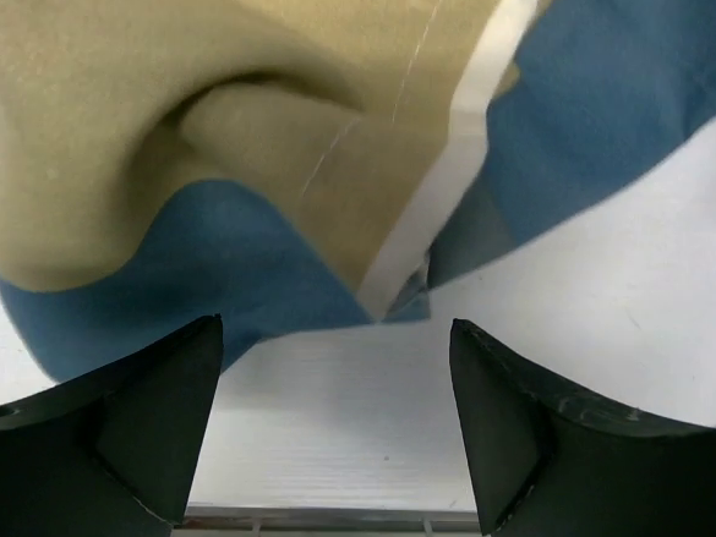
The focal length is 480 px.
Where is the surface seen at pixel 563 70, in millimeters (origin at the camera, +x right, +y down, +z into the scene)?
(63, -61, 149)

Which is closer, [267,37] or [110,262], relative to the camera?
[267,37]

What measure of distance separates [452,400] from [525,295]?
58mm

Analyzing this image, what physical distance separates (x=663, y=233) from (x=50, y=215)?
0.203 m

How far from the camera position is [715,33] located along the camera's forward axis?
0.143m

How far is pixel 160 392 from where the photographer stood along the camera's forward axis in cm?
10.4

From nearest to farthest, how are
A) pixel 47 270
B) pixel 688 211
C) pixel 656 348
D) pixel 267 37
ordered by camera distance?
pixel 267 37
pixel 47 270
pixel 688 211
pixel 656 348

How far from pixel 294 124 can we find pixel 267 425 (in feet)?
0.459

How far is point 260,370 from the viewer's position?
0.204m

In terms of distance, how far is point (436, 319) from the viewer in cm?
19.1

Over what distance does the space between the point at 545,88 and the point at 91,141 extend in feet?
0.443

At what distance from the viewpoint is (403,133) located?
14.1cm

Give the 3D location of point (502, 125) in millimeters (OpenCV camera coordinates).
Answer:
(47, -47, 157)

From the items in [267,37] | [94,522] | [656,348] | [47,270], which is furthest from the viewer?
[656,348]

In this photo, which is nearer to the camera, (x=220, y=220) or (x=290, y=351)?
(x=220, y=220)

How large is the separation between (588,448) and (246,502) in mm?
222

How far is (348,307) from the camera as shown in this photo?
18.4cm

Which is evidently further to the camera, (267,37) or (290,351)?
(290,351)

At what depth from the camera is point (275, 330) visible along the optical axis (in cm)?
18.8

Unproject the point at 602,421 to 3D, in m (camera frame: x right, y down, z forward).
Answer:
(0.036, 0.022, 0.070)

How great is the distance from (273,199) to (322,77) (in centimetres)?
3.9

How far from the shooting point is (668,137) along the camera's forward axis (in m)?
0.157

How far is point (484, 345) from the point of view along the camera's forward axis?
0.380ft
